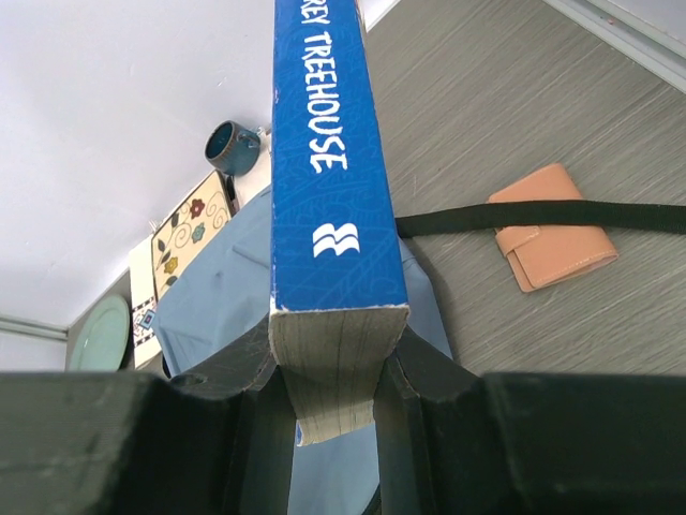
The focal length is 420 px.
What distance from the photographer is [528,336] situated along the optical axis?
36.7 cm

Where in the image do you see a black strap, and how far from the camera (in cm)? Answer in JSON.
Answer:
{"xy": [504, 222], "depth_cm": 39.4}

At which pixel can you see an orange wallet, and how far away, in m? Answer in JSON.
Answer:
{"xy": [552, 241], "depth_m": 0.363}

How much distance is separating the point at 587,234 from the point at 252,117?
59.2 cm

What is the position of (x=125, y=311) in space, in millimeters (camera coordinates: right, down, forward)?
(-417, 104, 796)

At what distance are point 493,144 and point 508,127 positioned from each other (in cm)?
2.4

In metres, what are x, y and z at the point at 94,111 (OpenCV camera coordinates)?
(-0.397, -0.232, 0.661)

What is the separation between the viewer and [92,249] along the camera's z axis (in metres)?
0.863

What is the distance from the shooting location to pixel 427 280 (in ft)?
1.371

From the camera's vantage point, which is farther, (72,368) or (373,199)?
(72,368)

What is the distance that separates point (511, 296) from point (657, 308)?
0.110 metres

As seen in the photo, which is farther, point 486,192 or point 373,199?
point 486,192

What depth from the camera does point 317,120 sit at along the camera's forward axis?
3.48 inches

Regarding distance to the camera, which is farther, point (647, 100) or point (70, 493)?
point (647, 100)

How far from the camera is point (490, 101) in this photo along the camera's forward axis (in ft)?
1.571

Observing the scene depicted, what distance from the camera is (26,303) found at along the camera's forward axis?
3.010 ft

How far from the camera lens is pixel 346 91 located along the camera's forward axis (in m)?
0.094

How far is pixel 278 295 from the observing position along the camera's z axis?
67 millimetres

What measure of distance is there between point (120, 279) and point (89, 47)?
473mm
